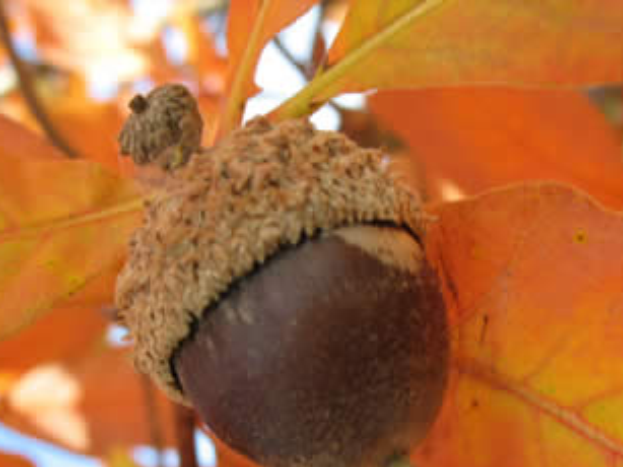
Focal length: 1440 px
Input: Taking depth into account, what's the distance between the acorn located at (x=287, y=297) and the acorn cap located at (x=242, y=224)? (Unit: meters)
Output: about 0.005 m
Input: I want to know how far the acorn cap located at (x=242, y=224) is from the camera. (Unit: meters)
Output: about 0.077 m
Input: Find the depth of the acorn located at (x=287, y=297). (Unit: meters)
Output: about 0.075 m
Input: Any idea how far the spot at (x=45, y=185) is from the spot at (x=599, y=366)? (Unit: meters)
Output: about 0.033 m
Input: Can you tell how far the spot at (x=45, y=185) is from the camera? (Unit: meters)
Output: about 0.083 m
Input: How much distance separates the camera from the spot at (x=567, y=358)? (Unit: meters)
Output: about 0.081 m
